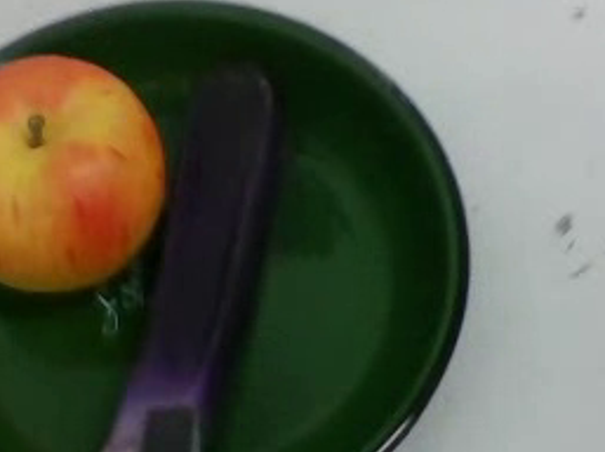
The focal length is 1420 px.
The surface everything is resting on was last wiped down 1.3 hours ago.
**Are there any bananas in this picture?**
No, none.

**Now find how far the surface at (128,27) is from the surface at (410,420). Measure in cm.**
20.0 centimetres or so.

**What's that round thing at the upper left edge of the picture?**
An apple

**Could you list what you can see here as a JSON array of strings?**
["red and yellow apple", "green dish", "long dark purple object", "white surface"]

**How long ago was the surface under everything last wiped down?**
It was last wiped down 1.3 hours ago.

**Give the depth of the apple at (43,173) relative to the camera. Measure in cm.**
Maybe 48.3 centimetres.

**Tell which is farther away: the surface at (38,203) or the surface at (128,27).**
That's the surface at (128,27).

